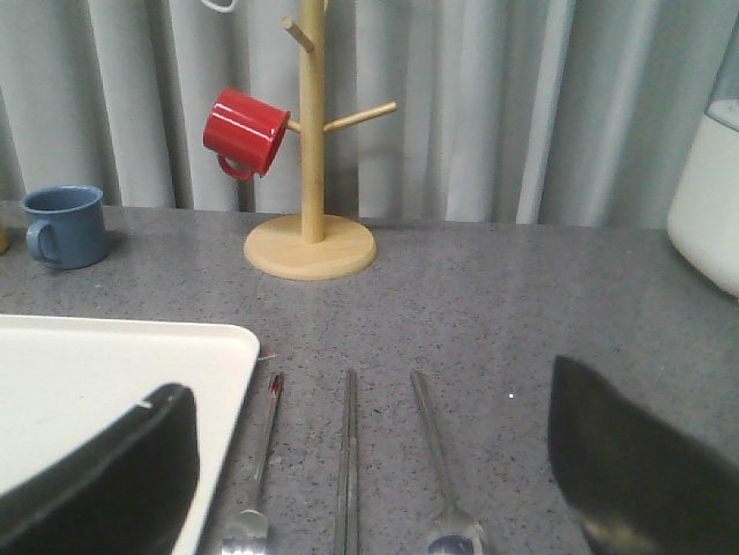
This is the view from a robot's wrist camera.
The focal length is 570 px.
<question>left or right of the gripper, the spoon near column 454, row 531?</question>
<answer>Right</answer>
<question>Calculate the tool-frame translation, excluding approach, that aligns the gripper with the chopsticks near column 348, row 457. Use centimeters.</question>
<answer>Left: 1.7cm, down: 18.3cm</answer>
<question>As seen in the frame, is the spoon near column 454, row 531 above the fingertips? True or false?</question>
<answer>False</answer>
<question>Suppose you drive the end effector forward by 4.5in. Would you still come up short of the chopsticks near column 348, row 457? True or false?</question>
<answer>True</answer>
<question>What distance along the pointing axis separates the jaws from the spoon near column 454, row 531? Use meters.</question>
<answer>0.162m</answer>
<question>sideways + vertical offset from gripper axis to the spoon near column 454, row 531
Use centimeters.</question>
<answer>Right: 4.8cm, down: 19.3cm</answer>
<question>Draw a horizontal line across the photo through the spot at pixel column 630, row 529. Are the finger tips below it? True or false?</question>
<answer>False</answer>
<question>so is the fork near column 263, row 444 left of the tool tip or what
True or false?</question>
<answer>True</answer>
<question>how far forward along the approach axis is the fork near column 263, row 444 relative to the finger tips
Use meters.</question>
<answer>0.220m</answer>
